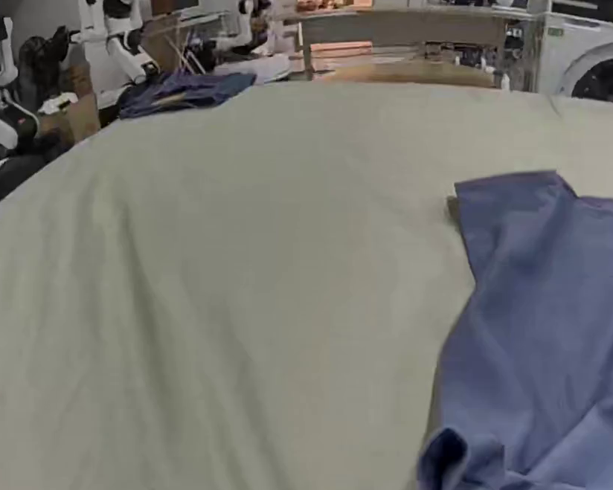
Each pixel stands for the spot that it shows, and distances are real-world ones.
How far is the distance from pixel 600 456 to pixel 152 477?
24.3cm

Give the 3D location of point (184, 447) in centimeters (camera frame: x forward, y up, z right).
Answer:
(22.3, -10.8, -7.6)

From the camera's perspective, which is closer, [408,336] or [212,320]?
[408,336]

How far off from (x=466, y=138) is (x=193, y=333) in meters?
0.45

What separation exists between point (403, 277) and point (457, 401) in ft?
0.39

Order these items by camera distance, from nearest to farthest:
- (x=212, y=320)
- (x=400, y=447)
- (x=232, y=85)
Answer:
(x=400, y=447), (x=212, y=320), (x=232, y=85)

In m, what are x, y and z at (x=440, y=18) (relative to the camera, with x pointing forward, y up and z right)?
(1.245, 0.759, 0.374)

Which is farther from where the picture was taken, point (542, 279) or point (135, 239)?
point (135, 239)

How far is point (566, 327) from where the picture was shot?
0.756 feet

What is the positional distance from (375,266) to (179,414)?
7.05 inches

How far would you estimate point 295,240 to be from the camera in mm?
378

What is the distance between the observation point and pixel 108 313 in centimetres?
34.2

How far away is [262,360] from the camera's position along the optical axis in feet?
0.88

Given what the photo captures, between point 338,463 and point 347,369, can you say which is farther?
point 347,369

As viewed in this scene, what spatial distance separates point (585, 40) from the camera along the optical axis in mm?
1030

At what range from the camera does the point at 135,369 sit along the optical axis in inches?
11.08

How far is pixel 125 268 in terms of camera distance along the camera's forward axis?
0.39m

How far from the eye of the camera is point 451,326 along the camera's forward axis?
0.853 ft

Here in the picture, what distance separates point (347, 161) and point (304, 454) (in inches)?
14.94

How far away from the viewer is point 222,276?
35.4cm

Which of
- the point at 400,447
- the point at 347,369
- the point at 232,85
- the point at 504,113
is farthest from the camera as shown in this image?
the point at 232,85

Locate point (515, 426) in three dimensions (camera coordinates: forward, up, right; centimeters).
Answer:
(18.4, -9.3, 10.3)

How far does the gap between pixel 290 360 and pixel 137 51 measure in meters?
3.80
